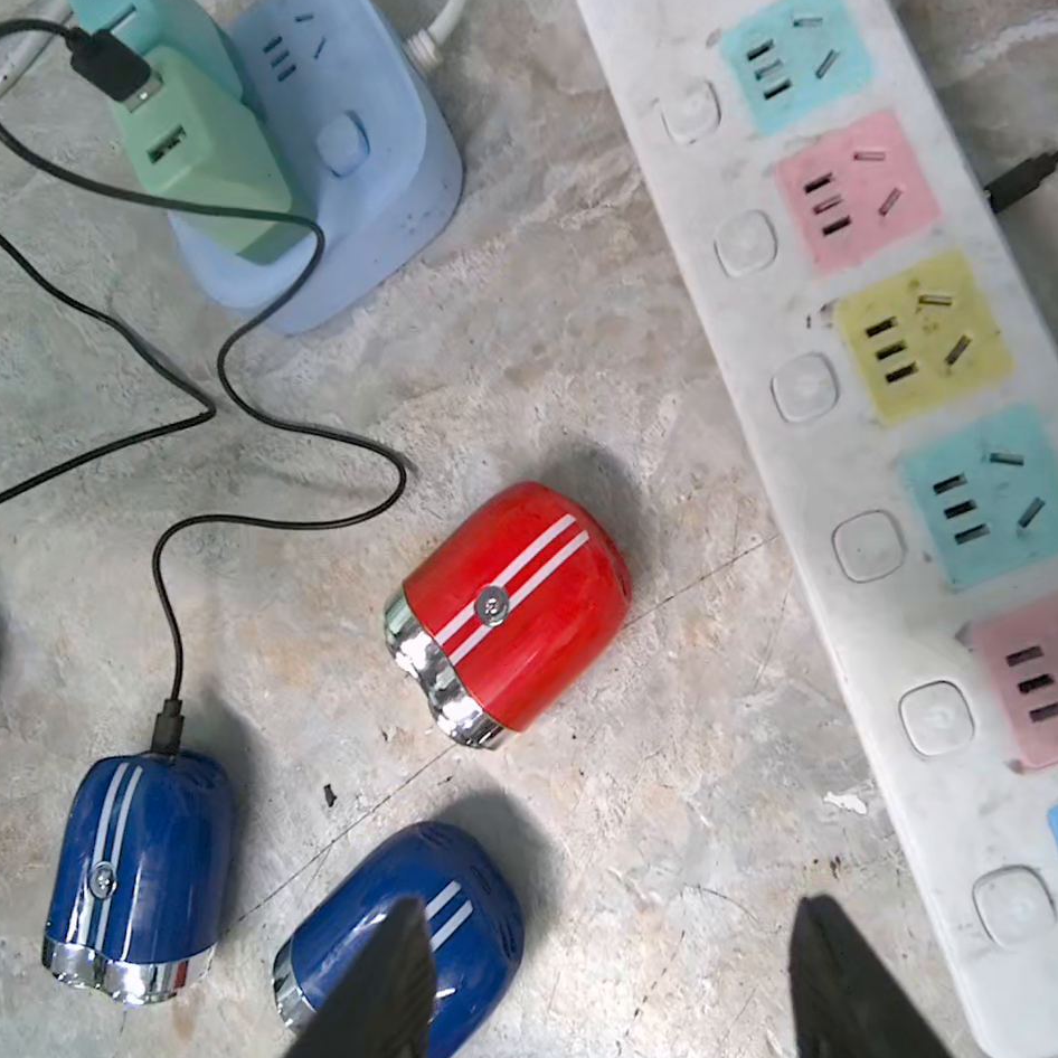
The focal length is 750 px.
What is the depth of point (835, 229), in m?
0.205
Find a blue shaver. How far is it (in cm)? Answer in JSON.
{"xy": [150, 825], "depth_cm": 24.3}
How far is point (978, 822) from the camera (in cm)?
18.0
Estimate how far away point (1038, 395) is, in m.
0.188
